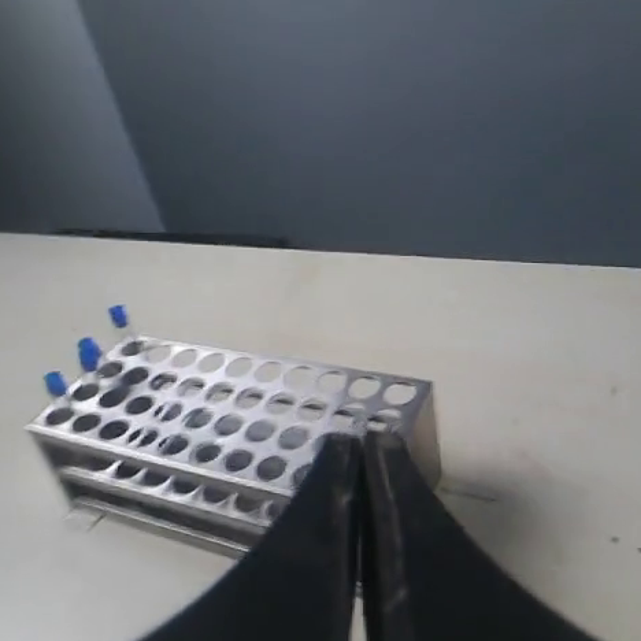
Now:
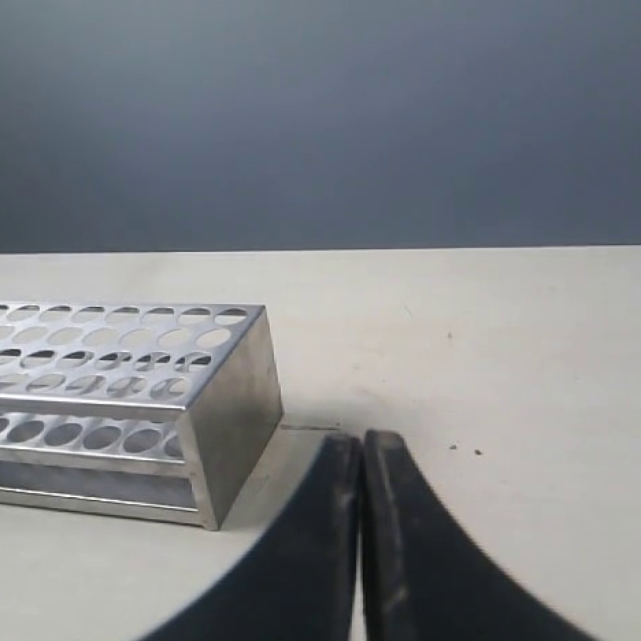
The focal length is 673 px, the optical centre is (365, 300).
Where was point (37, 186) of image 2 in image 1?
[196, 152]
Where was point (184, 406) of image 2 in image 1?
hidden
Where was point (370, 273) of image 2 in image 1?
[526, 297]
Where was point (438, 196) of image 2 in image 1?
[597, 177]
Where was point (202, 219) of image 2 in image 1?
[348, 189]
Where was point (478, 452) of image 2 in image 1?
out of view
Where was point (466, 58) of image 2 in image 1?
out of view
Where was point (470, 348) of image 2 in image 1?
[635, 411]
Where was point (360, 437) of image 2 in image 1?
[520, 512]
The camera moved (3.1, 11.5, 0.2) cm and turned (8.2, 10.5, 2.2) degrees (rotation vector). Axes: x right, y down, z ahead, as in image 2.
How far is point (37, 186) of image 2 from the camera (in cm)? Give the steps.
In image 1: (196, 152)
Lens distortion: small
Without the rotation = (196, 152) rotated by (-8.2, -10.5, -2.2) degrees = (58, 254)
Parallax in y = 254 - 186 = 68 px
Pixels from centre = 254 - 300 = -46 px
Depth = (focal length * move down - pixels from centre * move ahead) / parallax = (673 * 11.5 - (-46) * 0.2) / 68 = (7739.5 - (-9.2)) / 68 = 7748.7 / 68 = 114.0 cm
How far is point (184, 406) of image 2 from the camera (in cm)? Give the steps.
In image 1: hidden, so can't triangulate
Estimated depth: about 34.0 cm
